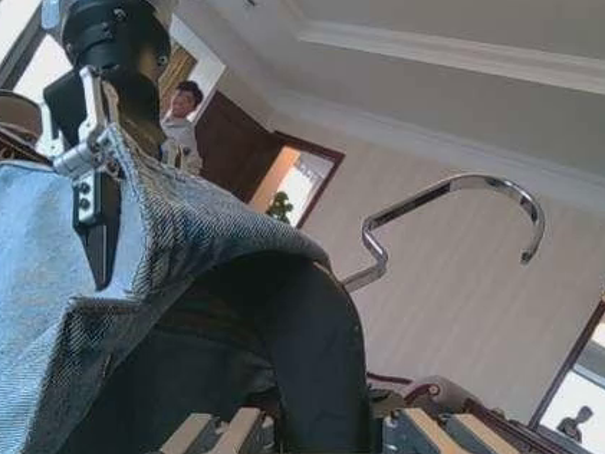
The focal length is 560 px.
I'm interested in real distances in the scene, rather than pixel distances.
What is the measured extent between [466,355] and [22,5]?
158.24 inches

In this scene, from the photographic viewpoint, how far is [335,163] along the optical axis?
487.5 centimetres

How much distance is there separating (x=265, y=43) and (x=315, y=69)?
0.470 m

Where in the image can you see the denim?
(0,300)

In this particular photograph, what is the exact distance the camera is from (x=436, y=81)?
11.893 feet

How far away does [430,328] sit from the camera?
12.506 feet

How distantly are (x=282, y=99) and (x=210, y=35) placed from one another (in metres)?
0.975

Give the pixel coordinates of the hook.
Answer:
[497,183]

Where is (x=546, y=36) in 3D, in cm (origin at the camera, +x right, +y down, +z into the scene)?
(119.6, -92.9, 284.1)

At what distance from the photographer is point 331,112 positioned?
5069mm

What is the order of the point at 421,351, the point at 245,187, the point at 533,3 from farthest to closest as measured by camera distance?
the point at 245,187
the point at 421,351
the point at 533,3

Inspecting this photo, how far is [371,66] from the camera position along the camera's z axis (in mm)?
3937

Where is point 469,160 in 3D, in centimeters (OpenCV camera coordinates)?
(121.2, -48.1, 416.0)

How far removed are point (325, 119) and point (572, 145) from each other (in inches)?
89.28

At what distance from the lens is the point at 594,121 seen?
3039 mm

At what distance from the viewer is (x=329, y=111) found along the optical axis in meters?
5.068

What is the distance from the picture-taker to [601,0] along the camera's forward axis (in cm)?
244.3

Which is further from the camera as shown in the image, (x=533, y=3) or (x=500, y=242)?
(x=500, y=242)

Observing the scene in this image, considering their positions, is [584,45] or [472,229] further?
[472,229]
